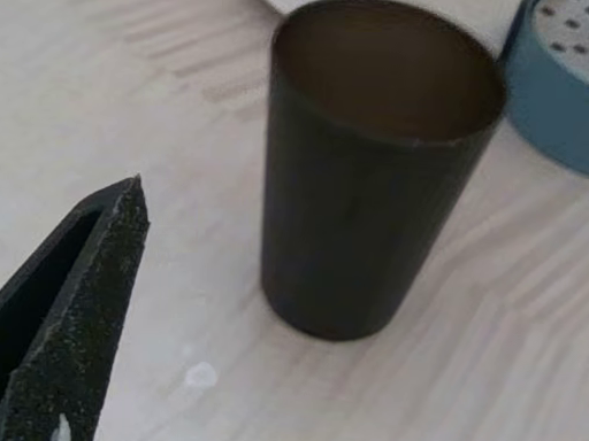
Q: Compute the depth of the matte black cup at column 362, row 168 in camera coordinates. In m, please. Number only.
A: 0.239
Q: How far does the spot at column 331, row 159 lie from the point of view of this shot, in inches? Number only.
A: 9.5
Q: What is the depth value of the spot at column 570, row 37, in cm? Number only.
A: 40.9
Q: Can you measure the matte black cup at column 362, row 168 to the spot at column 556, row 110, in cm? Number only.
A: 20.3
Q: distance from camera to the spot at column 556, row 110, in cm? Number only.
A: 39.7
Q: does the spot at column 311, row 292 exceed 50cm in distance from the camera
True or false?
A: false
